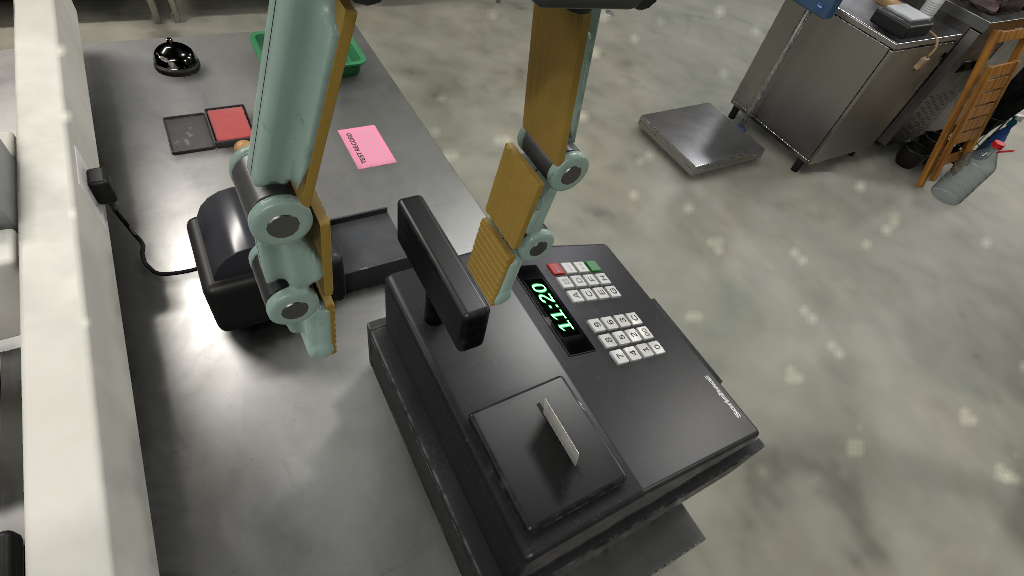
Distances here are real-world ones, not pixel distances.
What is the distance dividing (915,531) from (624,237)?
1400mm

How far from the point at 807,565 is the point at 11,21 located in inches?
156.41

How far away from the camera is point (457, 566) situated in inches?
23.72

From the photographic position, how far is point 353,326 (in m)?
0.787

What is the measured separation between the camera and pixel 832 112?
2.578m

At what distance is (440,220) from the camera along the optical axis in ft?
3.144

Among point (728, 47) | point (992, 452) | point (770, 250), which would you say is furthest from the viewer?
point (728, 47)

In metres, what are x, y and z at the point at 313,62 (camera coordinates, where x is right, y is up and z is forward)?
(-0.058, 0.065, 0.153)

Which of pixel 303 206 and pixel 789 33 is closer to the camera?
pixel 303 206

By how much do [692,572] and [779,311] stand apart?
114.8 centimetres

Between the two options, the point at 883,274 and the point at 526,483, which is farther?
the point at 883,274

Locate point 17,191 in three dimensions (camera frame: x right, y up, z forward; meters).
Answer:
(-0.587, 0.115, 0.628)

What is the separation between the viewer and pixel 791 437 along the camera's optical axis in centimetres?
179.4

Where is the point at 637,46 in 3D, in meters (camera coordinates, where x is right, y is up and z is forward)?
(0.829, 1.595, 3.495)

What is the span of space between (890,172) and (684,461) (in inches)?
128.93

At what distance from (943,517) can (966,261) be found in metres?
1.508

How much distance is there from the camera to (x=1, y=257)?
1.831 feet

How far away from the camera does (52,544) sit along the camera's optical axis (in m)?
0.409

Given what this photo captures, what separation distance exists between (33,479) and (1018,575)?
2387 mm

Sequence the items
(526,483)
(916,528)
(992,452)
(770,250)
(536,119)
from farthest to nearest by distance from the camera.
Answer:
(770,250) > (992,452) > (916,528) > (526,483) > (536,119)

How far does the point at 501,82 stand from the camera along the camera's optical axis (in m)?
2.922

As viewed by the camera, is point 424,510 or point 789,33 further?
point 789,33

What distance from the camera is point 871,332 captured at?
7.139 feet
